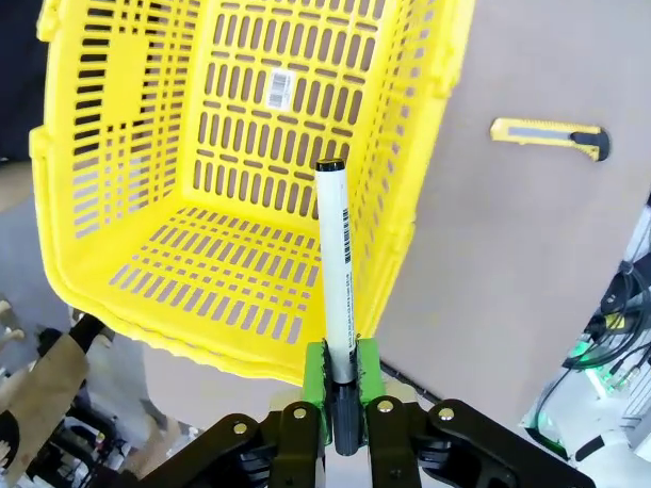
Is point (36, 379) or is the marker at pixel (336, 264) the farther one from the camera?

Probably point (36, 379).

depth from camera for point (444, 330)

About 17.8 inches.

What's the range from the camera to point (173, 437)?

74.6 inches.

